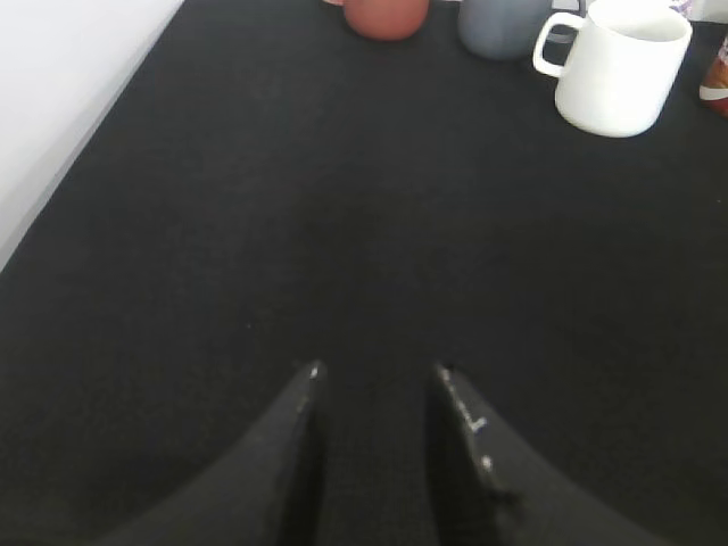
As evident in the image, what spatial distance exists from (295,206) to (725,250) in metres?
0.305

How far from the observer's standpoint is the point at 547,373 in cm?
32.3

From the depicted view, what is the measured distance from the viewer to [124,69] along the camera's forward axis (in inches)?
21.83

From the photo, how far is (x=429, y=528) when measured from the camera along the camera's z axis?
0.868 feet

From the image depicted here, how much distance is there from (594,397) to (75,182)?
381mm

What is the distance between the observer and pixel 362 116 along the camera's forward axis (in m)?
0.488

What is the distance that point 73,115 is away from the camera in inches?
19.82

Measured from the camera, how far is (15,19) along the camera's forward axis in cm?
43.0

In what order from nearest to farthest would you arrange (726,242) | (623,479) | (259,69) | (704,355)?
(623,479)
(704,355)
(726,242)
(259,69)

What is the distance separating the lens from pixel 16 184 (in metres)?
0.461

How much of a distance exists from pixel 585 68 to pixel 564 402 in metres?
0.295

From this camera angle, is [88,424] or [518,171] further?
[518,171]

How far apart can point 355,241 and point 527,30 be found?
30.8 centimetres

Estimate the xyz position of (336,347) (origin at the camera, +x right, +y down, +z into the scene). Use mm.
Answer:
(-17, 55, 329)

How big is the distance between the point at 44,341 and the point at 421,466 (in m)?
0.224

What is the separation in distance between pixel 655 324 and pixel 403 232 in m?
0.170

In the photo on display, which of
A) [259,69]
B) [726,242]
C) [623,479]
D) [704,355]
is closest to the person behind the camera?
[623,479]

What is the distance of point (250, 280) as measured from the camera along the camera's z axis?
0.360m

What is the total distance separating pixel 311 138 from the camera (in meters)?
0.465

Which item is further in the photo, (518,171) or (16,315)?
(518,171)

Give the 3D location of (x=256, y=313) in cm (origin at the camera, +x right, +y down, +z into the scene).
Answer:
(-6.6, 3.6, 34.3)

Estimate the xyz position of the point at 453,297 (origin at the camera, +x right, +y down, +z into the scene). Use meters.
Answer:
(0.057, 0.028, 0.358)

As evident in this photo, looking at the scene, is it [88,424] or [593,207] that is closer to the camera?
[88,424]
